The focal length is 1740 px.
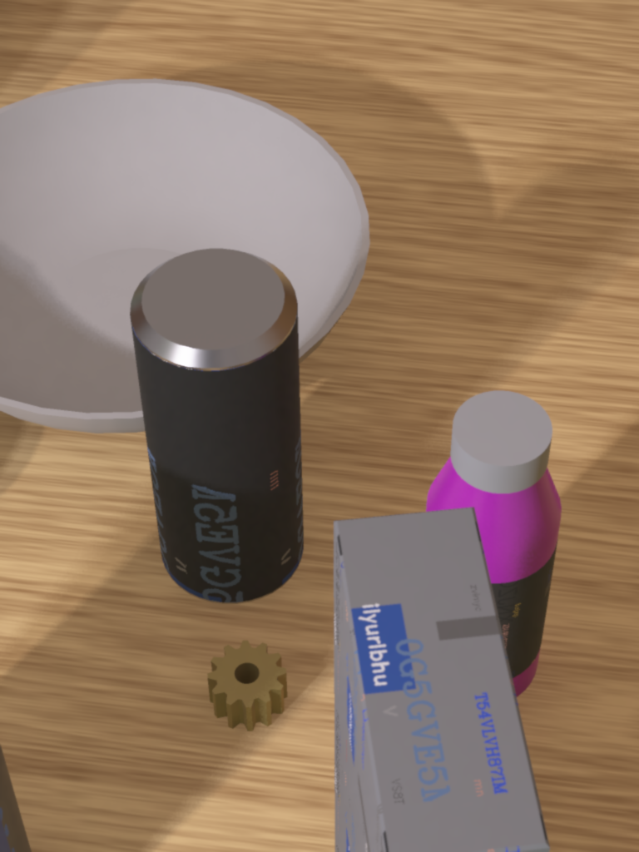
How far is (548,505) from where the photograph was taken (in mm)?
540

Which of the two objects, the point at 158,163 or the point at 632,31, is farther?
the point at 632,31

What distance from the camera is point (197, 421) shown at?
0.553 m

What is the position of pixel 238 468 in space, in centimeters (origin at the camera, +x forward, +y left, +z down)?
(57.1, 2.7, 1.4)

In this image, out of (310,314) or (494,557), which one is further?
(310,314)

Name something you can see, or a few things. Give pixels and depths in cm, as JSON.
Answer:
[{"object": "bowl", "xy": [142, 208], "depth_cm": 76.0}]

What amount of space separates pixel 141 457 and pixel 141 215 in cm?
13.1

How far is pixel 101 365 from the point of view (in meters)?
0.706

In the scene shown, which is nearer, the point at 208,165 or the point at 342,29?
the point at 208,165

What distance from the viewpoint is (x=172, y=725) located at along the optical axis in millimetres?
602

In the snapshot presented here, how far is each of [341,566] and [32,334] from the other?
335mm

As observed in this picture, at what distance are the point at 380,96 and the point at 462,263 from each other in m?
0.117

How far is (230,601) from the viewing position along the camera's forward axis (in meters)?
0.628

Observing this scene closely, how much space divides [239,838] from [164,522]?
112 millimetres

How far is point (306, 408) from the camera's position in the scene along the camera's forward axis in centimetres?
69.6

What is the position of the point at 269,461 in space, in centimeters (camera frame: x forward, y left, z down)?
(57.7, 1.6, 1.2)

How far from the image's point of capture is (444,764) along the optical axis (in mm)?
379

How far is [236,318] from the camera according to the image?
1.778 ft
